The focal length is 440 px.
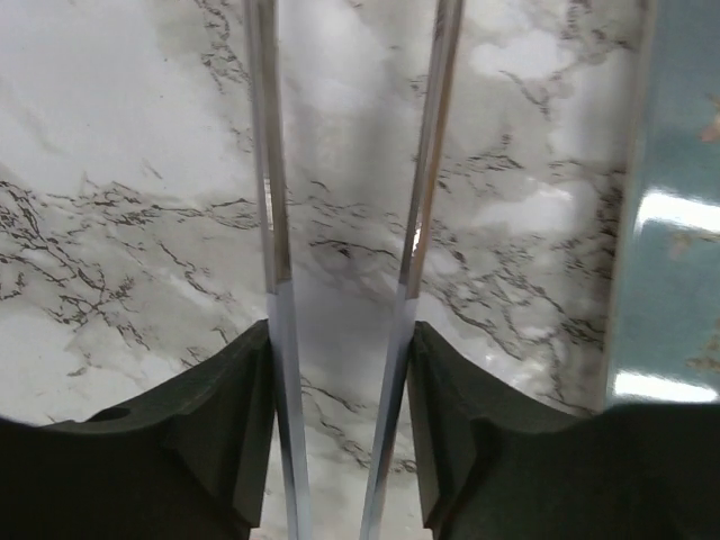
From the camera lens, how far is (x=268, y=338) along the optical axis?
12.5 cm

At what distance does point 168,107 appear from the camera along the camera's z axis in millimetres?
148

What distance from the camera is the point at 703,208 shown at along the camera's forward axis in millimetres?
140

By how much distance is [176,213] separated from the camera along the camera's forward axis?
158mm

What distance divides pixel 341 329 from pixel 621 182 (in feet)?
0.356

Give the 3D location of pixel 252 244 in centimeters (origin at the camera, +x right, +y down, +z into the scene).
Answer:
(-4.0, -1.1, 15.9)

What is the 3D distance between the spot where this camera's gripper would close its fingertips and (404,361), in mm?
24

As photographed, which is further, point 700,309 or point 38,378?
point 38,378

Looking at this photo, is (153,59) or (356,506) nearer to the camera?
(153,59)

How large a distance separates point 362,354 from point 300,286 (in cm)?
3.5

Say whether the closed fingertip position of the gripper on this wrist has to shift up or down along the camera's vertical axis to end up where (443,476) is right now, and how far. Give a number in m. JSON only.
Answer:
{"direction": "down", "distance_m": 0.019}

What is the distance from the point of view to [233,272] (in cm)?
16.2

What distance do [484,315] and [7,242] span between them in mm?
181

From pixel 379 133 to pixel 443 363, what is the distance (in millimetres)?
82

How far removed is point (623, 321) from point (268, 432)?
0.124 m

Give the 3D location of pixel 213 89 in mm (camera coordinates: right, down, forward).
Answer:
(-50, -62, 146)

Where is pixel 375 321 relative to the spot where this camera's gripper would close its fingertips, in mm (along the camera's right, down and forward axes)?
(11, -2, 14)

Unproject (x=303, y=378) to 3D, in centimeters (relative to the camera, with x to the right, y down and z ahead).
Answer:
(-2.4, 4.0, 17.2)

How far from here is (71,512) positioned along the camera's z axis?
1.84 inches

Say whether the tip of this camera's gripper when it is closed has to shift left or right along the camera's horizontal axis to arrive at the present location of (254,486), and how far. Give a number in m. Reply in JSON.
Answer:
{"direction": "left", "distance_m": 0.021}

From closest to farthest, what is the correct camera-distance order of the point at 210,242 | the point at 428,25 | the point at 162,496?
the point at 162,496, the point at 428,25, the point at 210,242

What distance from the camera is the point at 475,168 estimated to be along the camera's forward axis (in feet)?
0.483

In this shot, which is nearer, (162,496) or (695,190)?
(162,496)

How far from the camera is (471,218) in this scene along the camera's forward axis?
15.1 centimetres

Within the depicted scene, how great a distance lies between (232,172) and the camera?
153mm

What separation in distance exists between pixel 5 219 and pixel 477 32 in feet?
0.592

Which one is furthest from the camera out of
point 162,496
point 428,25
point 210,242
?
point 210,242
